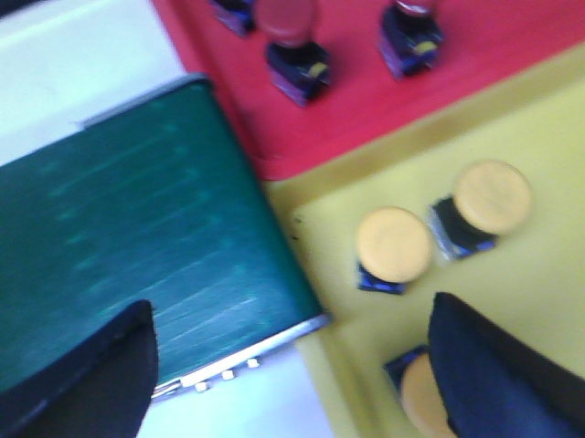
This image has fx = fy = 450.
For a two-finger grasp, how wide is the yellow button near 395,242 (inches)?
Somewhere near 1.5 inches.
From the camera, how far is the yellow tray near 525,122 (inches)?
Maybe 12.5 inches.
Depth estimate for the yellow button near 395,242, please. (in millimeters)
225 millimeters from the camera.
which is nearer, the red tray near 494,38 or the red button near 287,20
It looks like the red button is nearer.
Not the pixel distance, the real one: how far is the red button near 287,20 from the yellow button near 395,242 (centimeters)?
14.1 centimeters or so.
